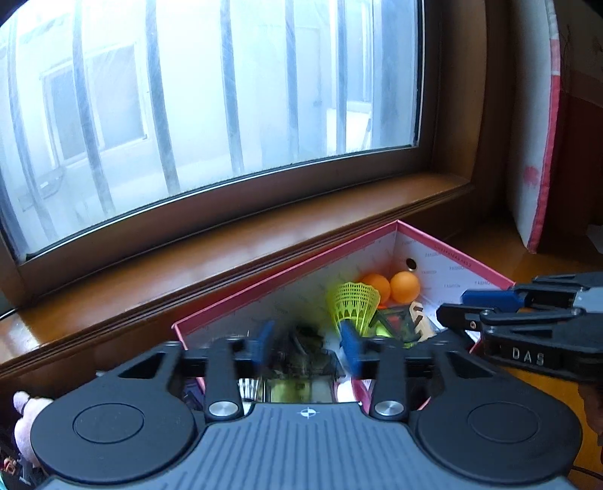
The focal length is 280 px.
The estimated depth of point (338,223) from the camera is 12.9 in.
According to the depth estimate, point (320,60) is 17.2 in from the camera.
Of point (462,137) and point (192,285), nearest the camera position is point (192,285).
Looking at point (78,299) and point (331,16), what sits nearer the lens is point (78,299).
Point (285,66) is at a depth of 16.2 in.
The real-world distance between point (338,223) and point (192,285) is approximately 6.9 in.
